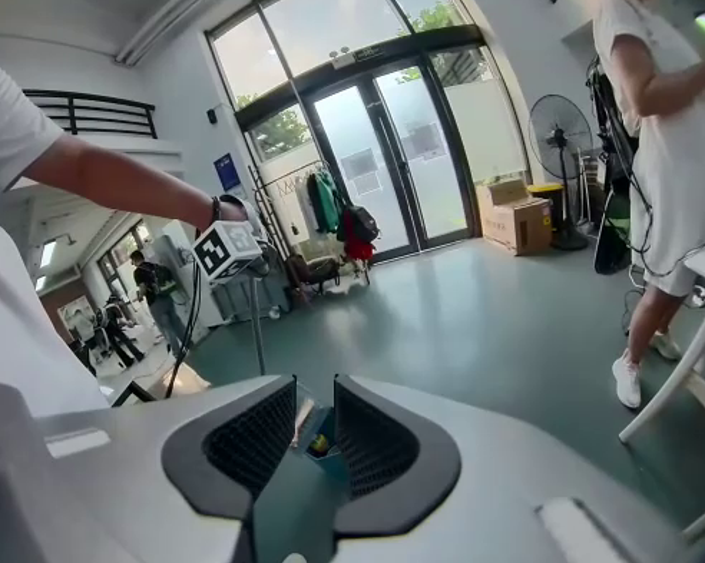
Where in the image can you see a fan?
[560,128]

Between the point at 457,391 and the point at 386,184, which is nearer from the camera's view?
the point at 457,391

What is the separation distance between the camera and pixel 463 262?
228.1 centimetres

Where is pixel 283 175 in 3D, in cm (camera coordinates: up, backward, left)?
(146.3, -267.8, 92.0)

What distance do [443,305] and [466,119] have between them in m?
2.299

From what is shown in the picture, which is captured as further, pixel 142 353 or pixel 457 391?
pixel 142 353

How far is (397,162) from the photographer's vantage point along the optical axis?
8.278 ft

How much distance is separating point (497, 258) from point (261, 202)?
2.812 metres

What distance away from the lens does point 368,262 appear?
310.1 cm

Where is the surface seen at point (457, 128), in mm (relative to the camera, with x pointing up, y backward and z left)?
(1829, -2246, -1353)

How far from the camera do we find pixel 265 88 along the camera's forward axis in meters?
2.199

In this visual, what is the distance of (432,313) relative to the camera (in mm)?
1709

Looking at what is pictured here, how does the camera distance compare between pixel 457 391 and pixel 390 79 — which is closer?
pixel 457 391

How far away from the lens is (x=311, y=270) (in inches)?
112.54

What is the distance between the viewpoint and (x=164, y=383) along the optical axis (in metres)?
1.898

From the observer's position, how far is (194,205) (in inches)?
11.00

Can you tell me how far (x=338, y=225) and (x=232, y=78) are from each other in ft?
9.332

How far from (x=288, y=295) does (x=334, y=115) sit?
2.411 metres
